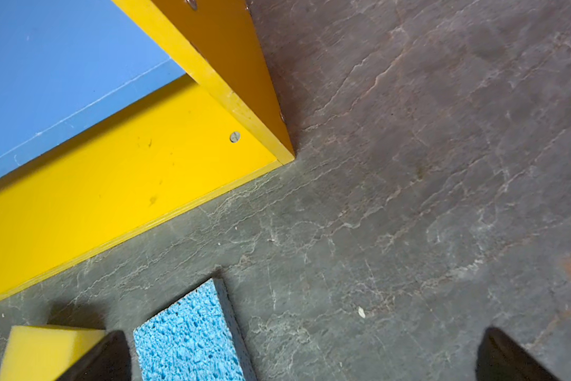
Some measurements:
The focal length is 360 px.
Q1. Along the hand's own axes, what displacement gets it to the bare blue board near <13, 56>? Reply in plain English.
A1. In the end effector's own frame, reaching the bare blue board near <13, 56> takes a move of 17.1 cm to the left, 4.1 cm up and 15.0 cm forward.

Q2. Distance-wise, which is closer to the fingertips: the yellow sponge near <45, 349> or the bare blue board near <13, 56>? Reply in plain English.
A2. Of the yellow sponge near <45, 349> and the bare blue board near <13, 56>, the one closer to the gripper's fingertips is the bare blue board.

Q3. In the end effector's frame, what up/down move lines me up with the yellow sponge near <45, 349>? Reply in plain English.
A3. The gripper's vertical error to the yellow sponge near <45, 349>, expressed in its own frame, is 16.3 cm down.

